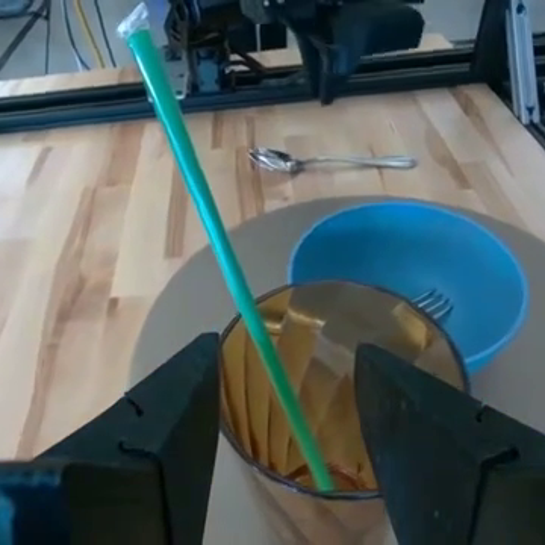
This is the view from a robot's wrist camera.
What advance is still needed to bring the fingertips level with the metal fork at (432, 297)? 25.1 centimeters.
How far does the hand need to go straight ahead to be even with the cup at (324, 317)? 8.9 centimeters.
Does the green straw lie left or right of the jaws? Left.
Tell me the along-axis distance from the gripper's tips to the blue bowl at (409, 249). 27.0 centimeters.
